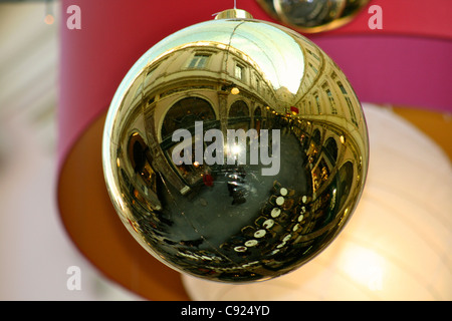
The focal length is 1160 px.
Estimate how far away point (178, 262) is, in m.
0.682
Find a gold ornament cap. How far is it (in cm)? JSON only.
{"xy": [234, 14], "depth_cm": 70.0}
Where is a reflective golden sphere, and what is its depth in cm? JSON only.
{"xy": [235, 150], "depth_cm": 61.3}
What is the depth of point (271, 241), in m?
0.656
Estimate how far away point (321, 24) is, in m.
0.866
